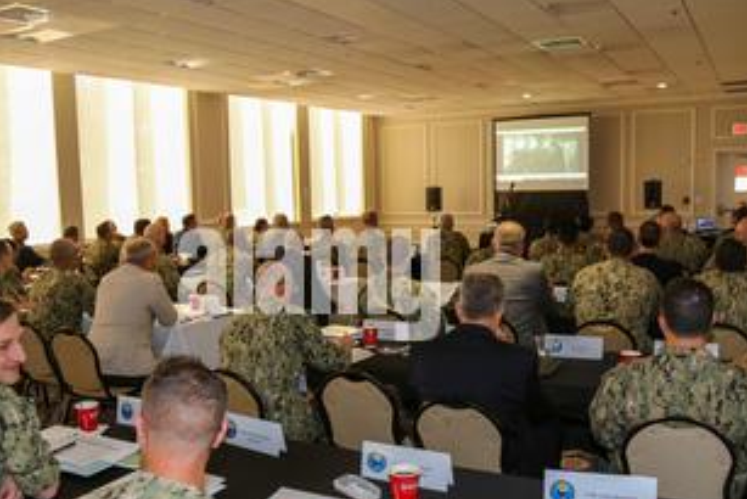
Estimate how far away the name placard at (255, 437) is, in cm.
283.8
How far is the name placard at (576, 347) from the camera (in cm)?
446.1
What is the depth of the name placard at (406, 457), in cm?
247.4
